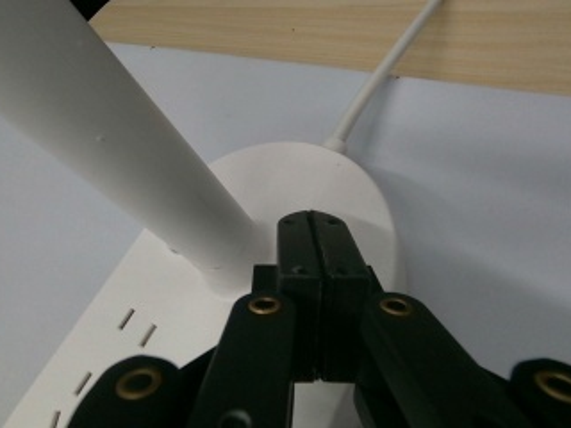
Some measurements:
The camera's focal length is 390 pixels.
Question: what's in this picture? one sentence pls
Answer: A wrist-camera view of a dark gripper above a white slotted base that has a thick slanted stem and a white cable, on a pale surface.

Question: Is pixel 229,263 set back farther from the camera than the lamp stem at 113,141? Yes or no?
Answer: yes

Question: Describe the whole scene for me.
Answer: A black gripper with its fingers together reaches in from the bottom, over a white base with a rounded end, small slots and a thick white stem rising to the upper left. A white cord leaves the rounded end toward the top. The base sits on a pale sheet, with light wood-grain surface visible along the top.

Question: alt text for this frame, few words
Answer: Closed black gripper over a white base

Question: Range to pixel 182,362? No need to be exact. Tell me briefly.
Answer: Pixel 182,362 has a depth from the camera of 11 centimeters.

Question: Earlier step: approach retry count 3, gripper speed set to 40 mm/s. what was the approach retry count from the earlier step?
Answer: The approach retry count was 3.

